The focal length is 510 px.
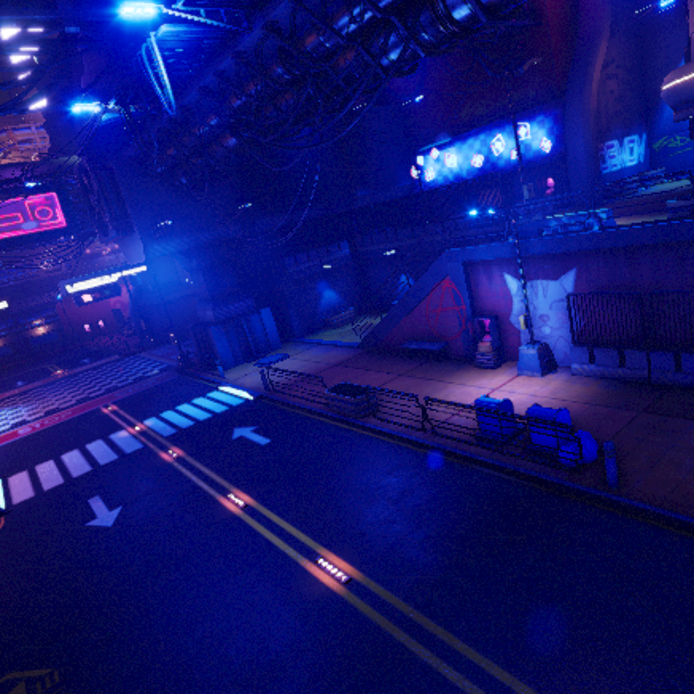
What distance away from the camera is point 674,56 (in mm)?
28048

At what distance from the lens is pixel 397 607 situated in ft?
31.0

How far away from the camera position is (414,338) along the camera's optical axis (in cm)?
2370

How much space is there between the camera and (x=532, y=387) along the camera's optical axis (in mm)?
16912

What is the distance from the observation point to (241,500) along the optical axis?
588 inches

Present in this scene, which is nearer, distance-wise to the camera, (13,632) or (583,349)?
(13,632)

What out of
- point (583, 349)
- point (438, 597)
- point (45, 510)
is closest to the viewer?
point (438, 597)

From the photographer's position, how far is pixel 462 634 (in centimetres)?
846

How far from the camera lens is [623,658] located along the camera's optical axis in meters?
7.26

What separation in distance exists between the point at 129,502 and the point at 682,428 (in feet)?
54.0

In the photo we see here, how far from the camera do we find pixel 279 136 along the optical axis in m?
19.6

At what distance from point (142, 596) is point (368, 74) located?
1422 cm

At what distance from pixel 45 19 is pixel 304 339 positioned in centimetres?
2057

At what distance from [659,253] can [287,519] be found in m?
12.8

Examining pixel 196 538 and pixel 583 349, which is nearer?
pixel 196 538

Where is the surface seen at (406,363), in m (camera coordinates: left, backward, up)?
(-2.76, -22.97, -0.77)

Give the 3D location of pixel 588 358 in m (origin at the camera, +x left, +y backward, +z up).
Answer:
(-8.00, -16.47, -0.40)

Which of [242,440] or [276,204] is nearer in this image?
[242,440]

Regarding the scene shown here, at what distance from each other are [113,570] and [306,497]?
520 centimetres

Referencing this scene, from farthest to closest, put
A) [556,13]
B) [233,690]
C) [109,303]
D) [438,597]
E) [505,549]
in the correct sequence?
[109,303], [556,13], [505,549], [438,597], [233,690]

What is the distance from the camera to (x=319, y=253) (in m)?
34.1

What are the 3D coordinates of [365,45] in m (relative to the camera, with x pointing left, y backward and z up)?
(-0.52, -13.69, 7.96)

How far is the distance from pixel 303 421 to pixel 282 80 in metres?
11.8
